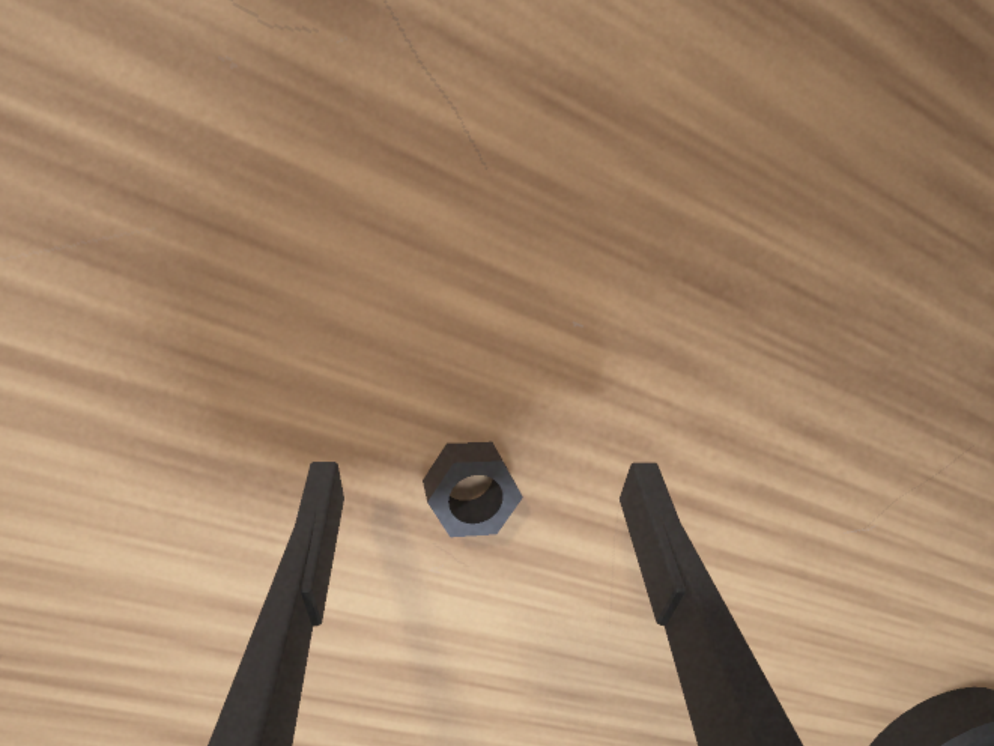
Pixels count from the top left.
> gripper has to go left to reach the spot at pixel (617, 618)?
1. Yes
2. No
2. No
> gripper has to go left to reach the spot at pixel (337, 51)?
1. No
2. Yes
2. Yes
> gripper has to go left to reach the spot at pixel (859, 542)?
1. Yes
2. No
2. No
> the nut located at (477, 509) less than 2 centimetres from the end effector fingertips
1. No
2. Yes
1. No
